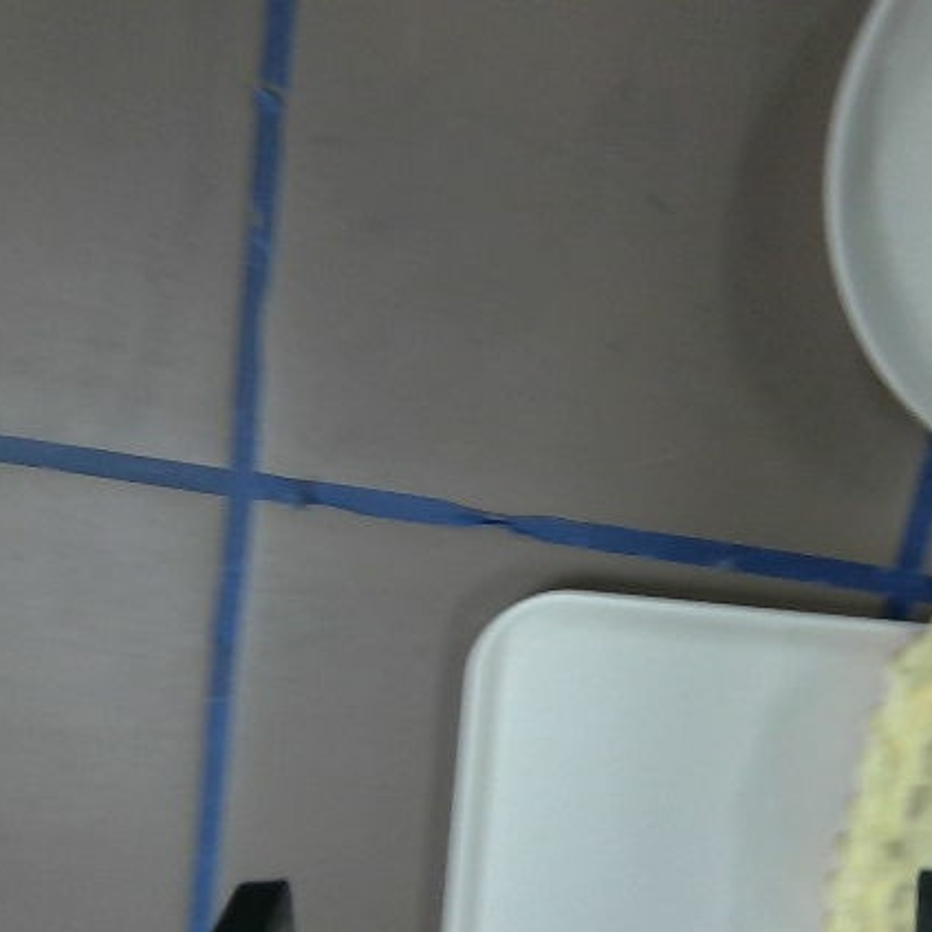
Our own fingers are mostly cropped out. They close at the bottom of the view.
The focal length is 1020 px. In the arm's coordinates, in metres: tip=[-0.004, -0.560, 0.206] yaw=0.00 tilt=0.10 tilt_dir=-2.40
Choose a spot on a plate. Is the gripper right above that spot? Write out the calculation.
Plate: at (662, 750)
Spot straight below the gripper: (600, 585)
Error right in the picture ≈ 0.023 m
Error up in the picture ≈ -0.063 m
Picture right, in the arm's axes = (cos(yaw), sin(yaw)) = (cos(0.00), sin(0.00)) = (1.000, 0.000)
Picture up, in the arm's axes = (-sin(yaw), cos(yaw)) = (0.000, 1.000)
Move = error right × picture right + error up × picture up = 0.023 × (1.000, 0.000) + (-0.063) × (0.000, 1.000) = (0.023, -0.063) m
New position = tip + move = (-0.004, -0.560) + (0.023, -0.063) = (0.019, -0.623) m
Distance to move = √(0.023² + (-0.063)²) = 0.067 m
Lined up (within 0.02 m)? 0.067 ≥ 0.02, so no
